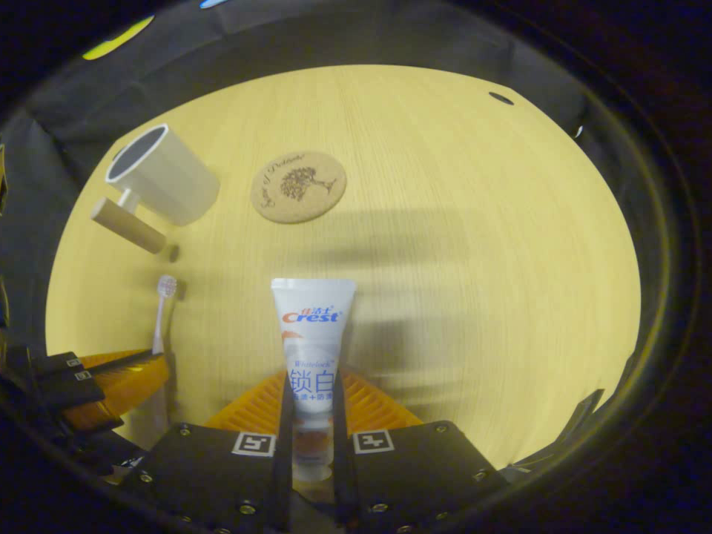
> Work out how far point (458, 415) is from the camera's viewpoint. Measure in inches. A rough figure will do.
5 in
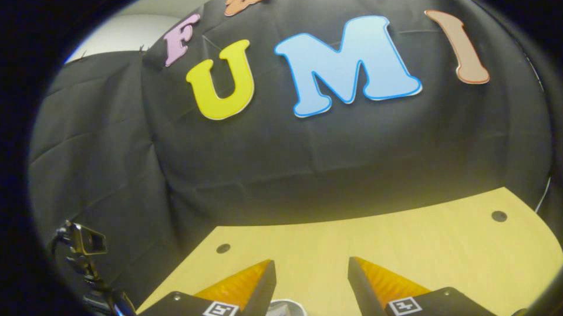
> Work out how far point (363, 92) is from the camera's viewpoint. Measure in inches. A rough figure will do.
17 in
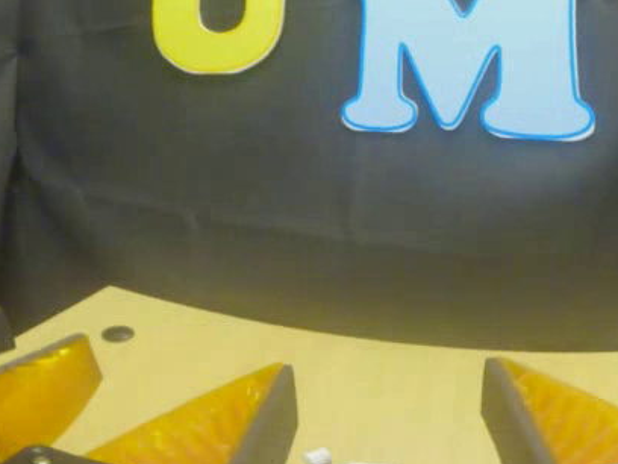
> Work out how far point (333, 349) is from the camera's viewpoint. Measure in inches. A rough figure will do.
29 in
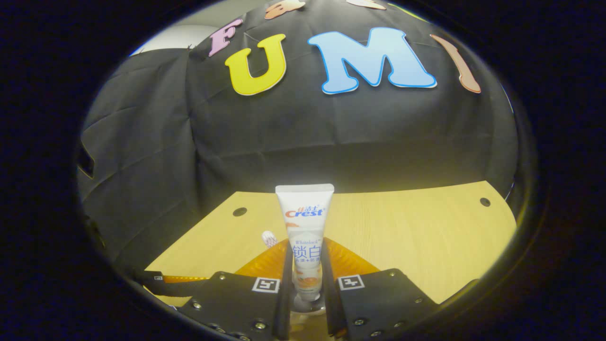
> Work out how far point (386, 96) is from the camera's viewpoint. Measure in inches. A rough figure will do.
14 in
